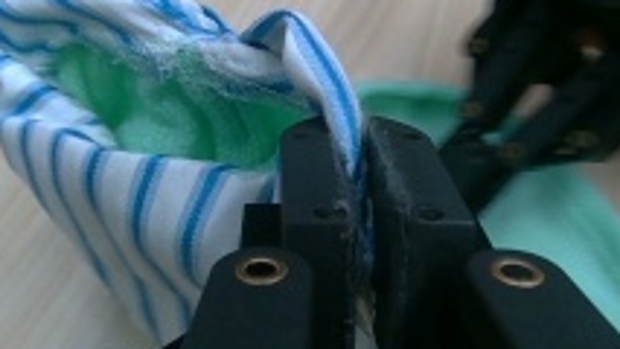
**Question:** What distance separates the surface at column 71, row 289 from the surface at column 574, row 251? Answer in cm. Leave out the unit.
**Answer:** 18.2

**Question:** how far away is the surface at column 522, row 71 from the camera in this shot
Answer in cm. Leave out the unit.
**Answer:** 20.3

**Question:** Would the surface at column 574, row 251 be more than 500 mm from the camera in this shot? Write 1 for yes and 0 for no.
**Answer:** 0

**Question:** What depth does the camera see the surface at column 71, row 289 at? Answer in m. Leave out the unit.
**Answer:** 0.223

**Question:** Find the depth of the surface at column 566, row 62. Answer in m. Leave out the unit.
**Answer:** 0.208

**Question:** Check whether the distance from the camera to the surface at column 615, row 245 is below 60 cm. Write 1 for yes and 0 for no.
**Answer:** 1

